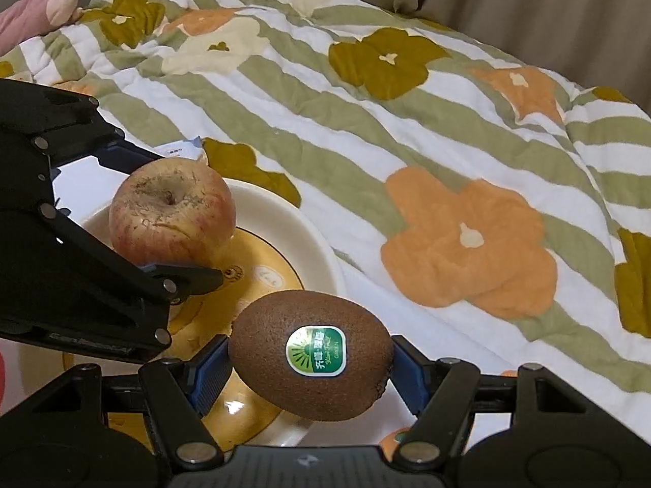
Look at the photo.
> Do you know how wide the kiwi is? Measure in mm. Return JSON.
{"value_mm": 55}
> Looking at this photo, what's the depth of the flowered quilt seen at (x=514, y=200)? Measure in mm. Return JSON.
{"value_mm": 505}
